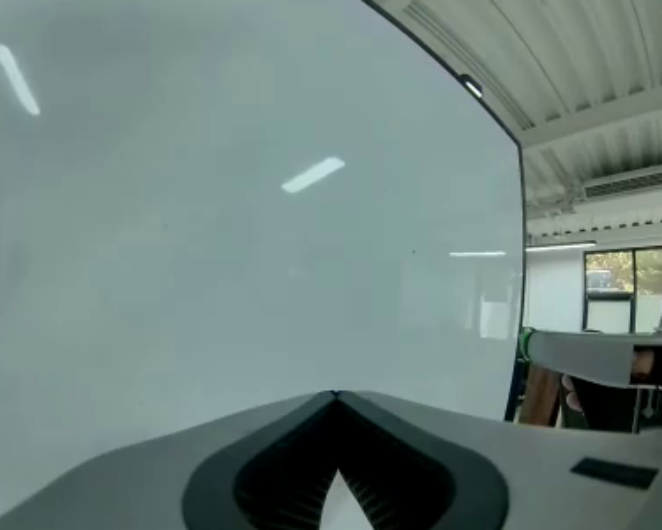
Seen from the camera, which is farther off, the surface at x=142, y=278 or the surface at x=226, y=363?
the surface at x=226, y=363

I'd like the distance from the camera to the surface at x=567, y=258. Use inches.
approx. 144.7 inches

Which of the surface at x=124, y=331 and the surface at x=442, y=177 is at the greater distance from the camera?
the surface at x=442, y=177

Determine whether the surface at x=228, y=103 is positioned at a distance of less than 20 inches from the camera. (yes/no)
yes

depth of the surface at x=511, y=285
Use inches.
approx. 20.5 inches

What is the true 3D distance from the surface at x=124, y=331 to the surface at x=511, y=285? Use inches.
approx. 25.9 inches

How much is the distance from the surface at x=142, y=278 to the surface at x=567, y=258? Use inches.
approx. 216.3 inches

